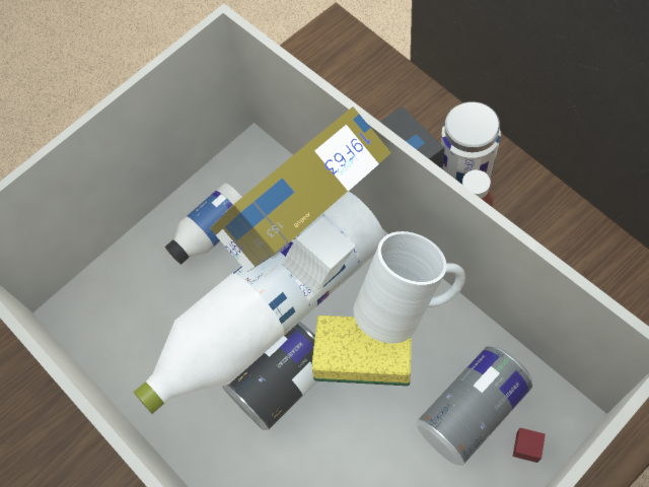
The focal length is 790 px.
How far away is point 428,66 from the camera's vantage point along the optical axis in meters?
1.442

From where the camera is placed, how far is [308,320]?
0.950m

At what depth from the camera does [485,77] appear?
1.319 m

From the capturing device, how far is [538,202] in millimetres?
997

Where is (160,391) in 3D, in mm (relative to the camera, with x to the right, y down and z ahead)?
(-166, 149, 796)

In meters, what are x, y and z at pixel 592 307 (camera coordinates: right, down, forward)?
(0.246, 0.059, 0.722)

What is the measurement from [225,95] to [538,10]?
459 millimetres

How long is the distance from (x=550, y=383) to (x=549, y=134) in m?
0.526

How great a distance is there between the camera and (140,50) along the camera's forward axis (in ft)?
6.660

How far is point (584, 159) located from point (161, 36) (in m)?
1.221

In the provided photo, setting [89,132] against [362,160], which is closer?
[362,160]

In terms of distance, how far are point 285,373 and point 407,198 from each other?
23.3 cm

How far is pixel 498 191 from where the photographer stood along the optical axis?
100.8cm

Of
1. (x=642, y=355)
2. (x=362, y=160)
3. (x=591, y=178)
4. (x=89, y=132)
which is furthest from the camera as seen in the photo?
(x=591, y=178)

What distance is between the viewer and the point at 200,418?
2.980 feet

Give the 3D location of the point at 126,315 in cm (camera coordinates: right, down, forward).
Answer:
(-24.5, 8.8, 97.2)

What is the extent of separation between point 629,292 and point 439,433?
0.305 meters

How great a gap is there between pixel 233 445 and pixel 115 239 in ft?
1.024

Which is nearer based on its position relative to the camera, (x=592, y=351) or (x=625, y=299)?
(x=592, y=351)

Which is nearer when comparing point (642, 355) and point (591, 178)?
point (642, 355)

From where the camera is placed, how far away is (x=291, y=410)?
904 millimetres

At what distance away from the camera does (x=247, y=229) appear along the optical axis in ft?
2.426

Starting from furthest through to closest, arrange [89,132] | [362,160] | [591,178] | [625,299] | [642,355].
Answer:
[591,178] → [625,299] → [89,132] → [362,160] → [642,355]
